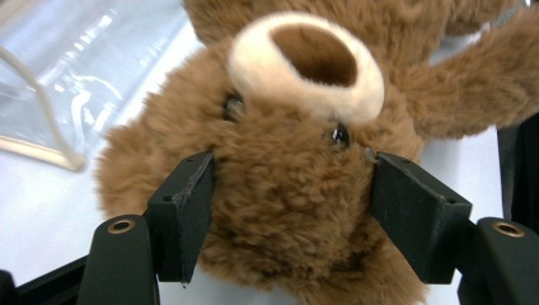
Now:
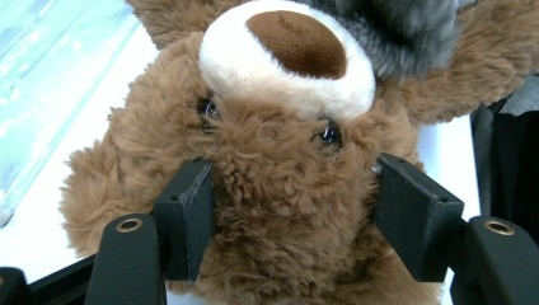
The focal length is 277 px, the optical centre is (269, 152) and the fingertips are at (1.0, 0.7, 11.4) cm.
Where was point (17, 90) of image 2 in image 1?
[89, 65]
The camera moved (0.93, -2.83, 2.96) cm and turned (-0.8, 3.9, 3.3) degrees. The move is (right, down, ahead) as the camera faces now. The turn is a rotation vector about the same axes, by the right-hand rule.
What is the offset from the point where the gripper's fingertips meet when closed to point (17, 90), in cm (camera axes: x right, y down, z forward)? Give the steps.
Same point in image 1: (89, 65)
Lens distortion: small
Without the rotation = (89, 65) rotated by (0.8, -3.9, -3.3) degrees = (55, 68)
Parallax in x = 55 − 17 = 38 px
Pixels from centre = 55 − 269 = -214 px
Depth = (focal length × move right − pixels from centre × move ahead) / parallax = (277 × 0.93 − (-214) × 2.96) / 38 = (257.61 − (-633.44)) / 38 = 891.05 / 38 = 23.4 cm
Right of the camera ≈ -21.6 cm
Down from the camera ≈ -5.3 cm
From the fingertips = (right, down, depth) − fingertips = (-21.6, -5.3, 23.4) − (1.0, 0.7, 11.4) = (-22.6, -6.0, 12.0) cm
If I closed now, would that point be between the fingertips? no
